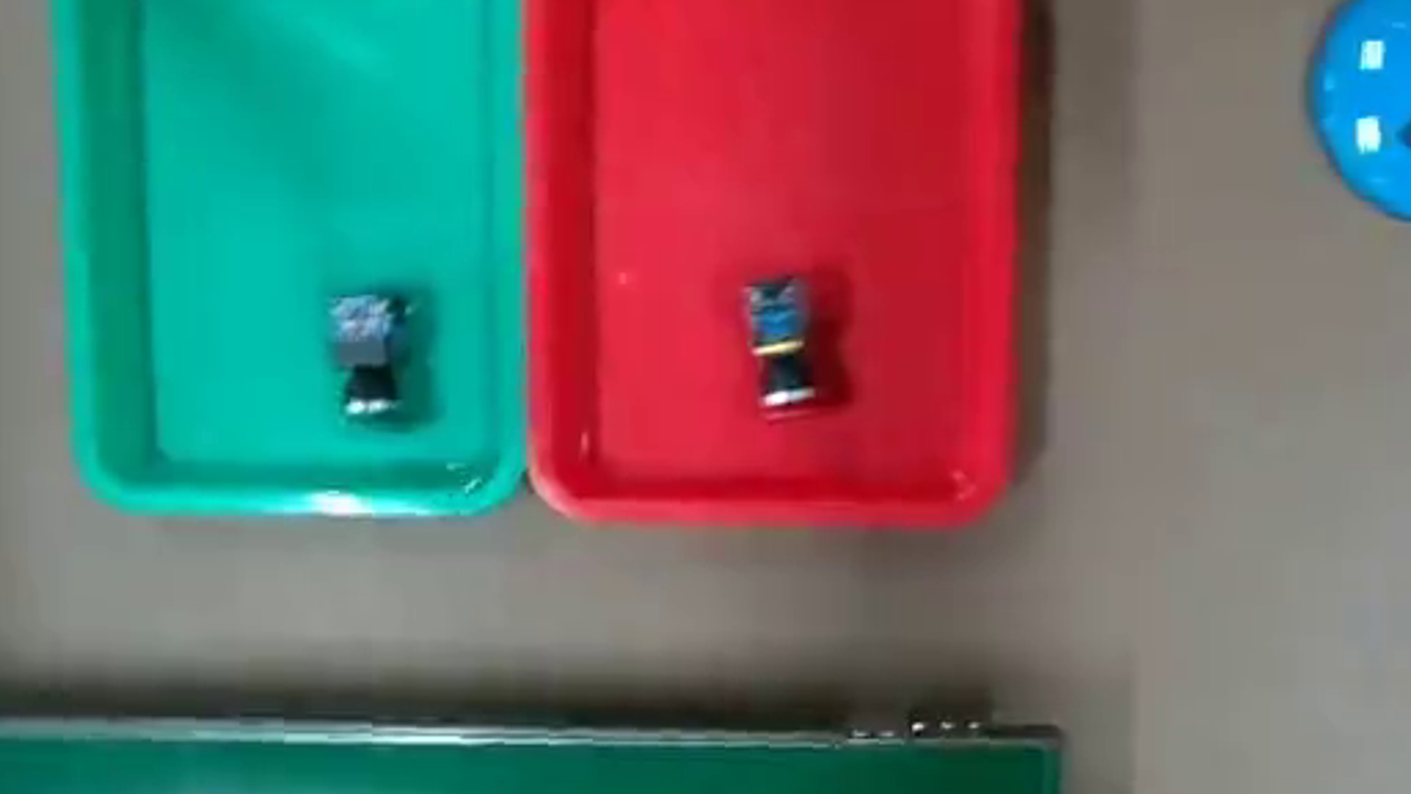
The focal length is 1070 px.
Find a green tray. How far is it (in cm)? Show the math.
Pixel: (285, 73)
Edges: (64, 210), (516, 204)
Apparent size = √((516 - 64)² + (210 - 204)²) = 452 px
True size ≈ 25.5 cm
Distance = focal length × true size / apparent size = 1070 × 25.5 / 452 = 60.4 cm
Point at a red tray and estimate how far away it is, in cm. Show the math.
Pixel: (775, 78)
Edges: (530, 210), (1015, 210)
Apparent size = 1015 - 530 = 485 px
True size ≈ 26.0 cm
Distance = focal length × true size / apparent size = 1070 × 26.0 / 485 = 57.4 cm
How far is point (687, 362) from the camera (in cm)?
60.5
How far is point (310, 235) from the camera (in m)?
0.61
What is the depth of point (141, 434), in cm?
62.2
